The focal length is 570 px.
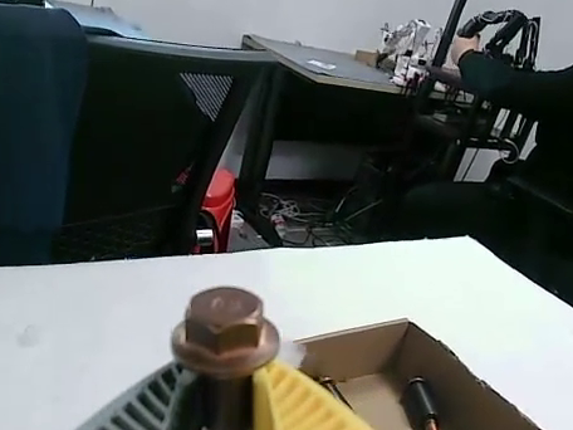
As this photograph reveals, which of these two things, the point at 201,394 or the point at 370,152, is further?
the point at 370,152

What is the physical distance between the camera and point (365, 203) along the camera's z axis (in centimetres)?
358.7

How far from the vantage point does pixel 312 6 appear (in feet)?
10.54

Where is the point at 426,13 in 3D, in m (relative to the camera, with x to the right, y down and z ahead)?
(0.853, -1.231, 3.605)

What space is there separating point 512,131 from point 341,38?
1130 mm

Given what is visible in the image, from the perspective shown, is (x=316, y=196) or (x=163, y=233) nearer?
(x=163, y=233)

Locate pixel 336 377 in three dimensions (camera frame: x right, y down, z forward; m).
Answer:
(0.041, 0.134, 0.464)

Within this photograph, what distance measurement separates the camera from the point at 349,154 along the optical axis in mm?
3737

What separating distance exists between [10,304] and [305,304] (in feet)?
0.90

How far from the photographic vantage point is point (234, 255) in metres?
0.63

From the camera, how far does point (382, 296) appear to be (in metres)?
0.63

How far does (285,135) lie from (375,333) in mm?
3030

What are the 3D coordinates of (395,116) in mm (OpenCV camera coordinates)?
(681, -618, 3650)

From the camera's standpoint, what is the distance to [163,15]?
282.2 cm

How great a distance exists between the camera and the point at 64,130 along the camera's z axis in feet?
1.91

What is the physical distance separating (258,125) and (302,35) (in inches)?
22.00

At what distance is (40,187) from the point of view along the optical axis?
57.8 centimetres

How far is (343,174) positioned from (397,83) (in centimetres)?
103.4

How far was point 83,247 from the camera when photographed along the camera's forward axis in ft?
2.77

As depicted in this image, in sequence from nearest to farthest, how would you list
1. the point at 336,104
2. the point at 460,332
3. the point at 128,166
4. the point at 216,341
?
the point at 216,341
the point at 460,332
the point at 128,166
the point at 336,104

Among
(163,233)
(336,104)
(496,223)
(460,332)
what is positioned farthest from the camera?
(336,104)

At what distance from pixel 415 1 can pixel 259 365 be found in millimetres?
3735

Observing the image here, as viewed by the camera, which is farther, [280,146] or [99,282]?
[280,146]
